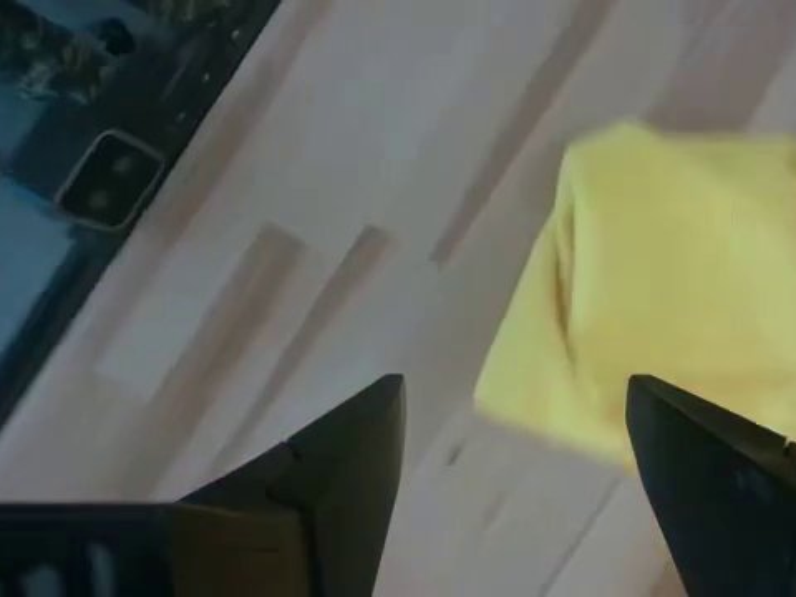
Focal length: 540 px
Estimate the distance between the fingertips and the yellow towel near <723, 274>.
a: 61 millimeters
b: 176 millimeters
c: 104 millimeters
b
